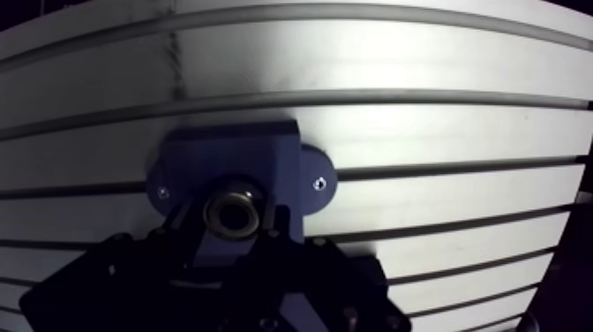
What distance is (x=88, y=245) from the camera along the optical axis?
230mm

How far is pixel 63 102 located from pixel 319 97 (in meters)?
0.163

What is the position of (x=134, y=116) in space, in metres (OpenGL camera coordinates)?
(-0.098, 0.036, -0.192)

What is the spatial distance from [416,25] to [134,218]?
0.221 metres

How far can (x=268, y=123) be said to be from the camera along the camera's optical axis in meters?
0.191

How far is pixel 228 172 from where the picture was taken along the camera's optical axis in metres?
0.180

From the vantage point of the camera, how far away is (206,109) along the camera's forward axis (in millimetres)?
193

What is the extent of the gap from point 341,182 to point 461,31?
4.84 inches

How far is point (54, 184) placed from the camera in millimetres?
202

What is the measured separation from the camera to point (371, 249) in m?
0.241

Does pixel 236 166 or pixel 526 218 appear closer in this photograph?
pixel 236 166

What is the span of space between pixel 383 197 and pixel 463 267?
121mm

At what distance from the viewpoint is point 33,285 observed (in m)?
0.250

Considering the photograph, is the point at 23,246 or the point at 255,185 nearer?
the point at 255,185

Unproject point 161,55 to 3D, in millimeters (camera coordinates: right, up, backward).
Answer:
(-74, 68, -172)

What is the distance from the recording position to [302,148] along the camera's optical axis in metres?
0.196

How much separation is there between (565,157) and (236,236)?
27.6cm

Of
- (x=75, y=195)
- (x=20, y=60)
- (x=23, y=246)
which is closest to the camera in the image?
(x=20, y=60)

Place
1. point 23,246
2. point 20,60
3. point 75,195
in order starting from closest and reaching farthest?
point 20,60, point 75,195, point 23,246

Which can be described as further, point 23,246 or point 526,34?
point 23,246

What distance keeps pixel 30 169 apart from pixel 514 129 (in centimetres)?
35.5

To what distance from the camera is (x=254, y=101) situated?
0.193m

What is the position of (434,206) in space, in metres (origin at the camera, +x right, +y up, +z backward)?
(0.101, -0.022, -0.226)
